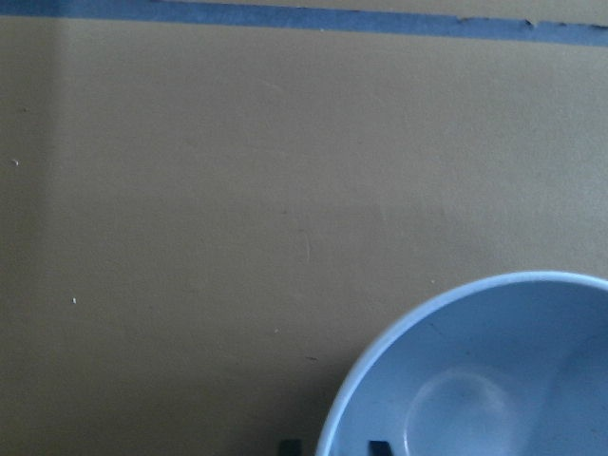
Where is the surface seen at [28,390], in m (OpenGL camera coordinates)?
(-0.113, -0.066, -0.180)

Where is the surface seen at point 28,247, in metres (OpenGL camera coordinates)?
(-0.115, -0.007, -0.184)

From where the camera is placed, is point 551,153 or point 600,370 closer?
point 600,370

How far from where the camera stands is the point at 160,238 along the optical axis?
185mm

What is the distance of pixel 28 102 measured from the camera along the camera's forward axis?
188 mm

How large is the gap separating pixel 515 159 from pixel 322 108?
0.280ft

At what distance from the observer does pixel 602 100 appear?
0.629ft

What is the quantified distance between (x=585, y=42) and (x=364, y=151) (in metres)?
0.110

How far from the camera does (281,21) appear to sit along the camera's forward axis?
0.630 ft

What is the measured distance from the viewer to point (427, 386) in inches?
7.03

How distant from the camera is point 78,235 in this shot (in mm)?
185

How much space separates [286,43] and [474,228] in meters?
0.113

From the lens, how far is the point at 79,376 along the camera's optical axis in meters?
0.180

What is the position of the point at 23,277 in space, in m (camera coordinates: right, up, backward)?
(-0.117, -0.020, -0.183)

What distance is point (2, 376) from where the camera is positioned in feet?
0.591

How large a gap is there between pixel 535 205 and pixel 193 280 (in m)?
0.148

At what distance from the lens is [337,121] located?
0.189 m

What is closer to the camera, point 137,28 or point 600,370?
point 600,370

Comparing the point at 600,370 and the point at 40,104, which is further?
the point at 40,104

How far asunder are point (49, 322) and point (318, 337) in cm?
11.1
